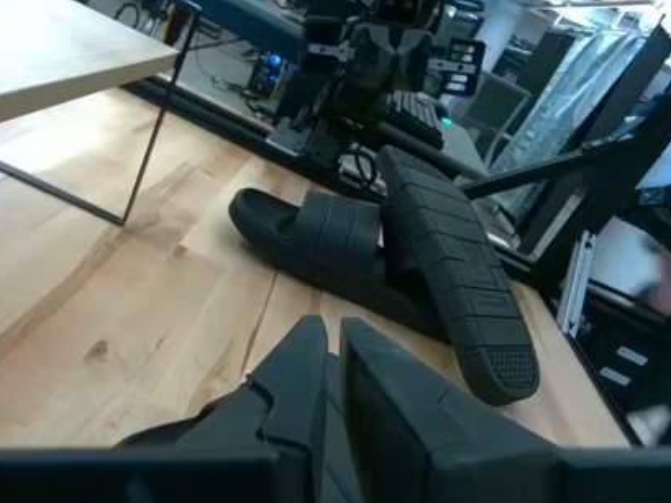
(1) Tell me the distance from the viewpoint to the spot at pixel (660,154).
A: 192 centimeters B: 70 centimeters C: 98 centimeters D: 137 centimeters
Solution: B: 70 centimeters
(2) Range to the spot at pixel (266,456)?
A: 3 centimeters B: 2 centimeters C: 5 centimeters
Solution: A: 3 centimeters
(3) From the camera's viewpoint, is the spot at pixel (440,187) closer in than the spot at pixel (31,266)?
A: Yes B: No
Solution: B: No
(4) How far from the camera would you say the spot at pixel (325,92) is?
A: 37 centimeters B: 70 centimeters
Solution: B: 70 centimeters
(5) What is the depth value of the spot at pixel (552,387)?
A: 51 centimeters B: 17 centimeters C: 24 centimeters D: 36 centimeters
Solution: A: 51 centimeters
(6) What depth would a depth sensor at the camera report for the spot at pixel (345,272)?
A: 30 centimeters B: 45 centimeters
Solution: B: 45 centimeters
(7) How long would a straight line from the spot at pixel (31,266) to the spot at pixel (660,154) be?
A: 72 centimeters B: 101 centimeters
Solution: A: 72 centimeters
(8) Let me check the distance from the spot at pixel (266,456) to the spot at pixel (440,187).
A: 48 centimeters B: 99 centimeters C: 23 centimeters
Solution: A: 48 centimeters
